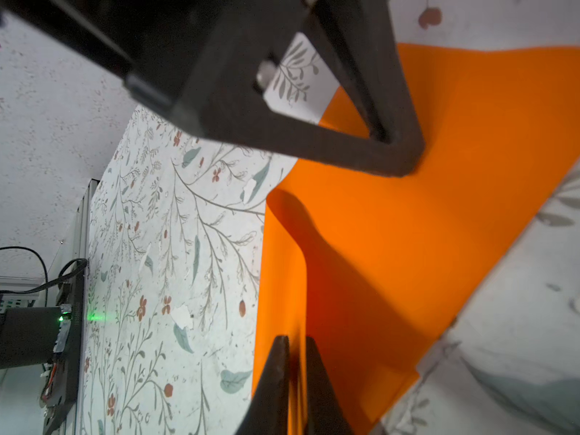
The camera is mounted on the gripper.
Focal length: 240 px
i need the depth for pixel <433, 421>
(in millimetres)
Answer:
74 millimetres
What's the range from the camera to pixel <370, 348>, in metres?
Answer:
0.088 metres
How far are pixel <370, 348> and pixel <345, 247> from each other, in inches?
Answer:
1.4 inches
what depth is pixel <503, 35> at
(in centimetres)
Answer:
8.5 centimetres
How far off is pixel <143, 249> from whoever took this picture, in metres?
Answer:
0.250 metres
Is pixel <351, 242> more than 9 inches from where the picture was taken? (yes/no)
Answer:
no
